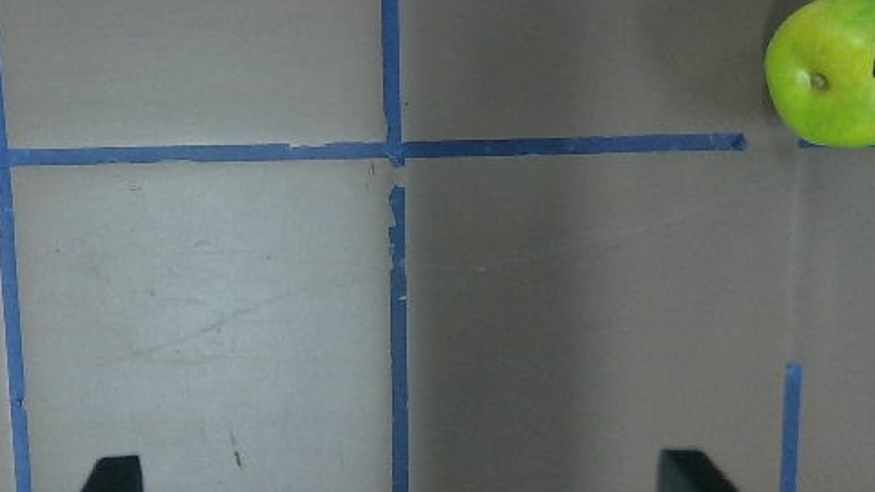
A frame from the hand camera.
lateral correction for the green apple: Right.
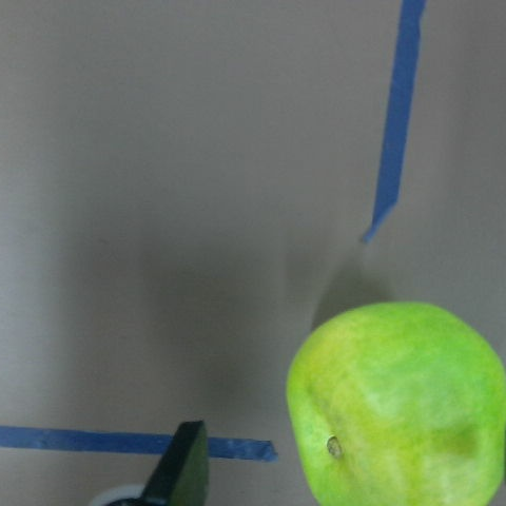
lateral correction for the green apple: Right.
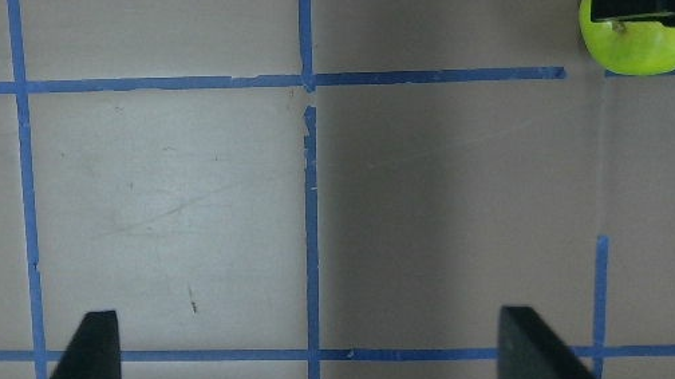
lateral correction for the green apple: Right.
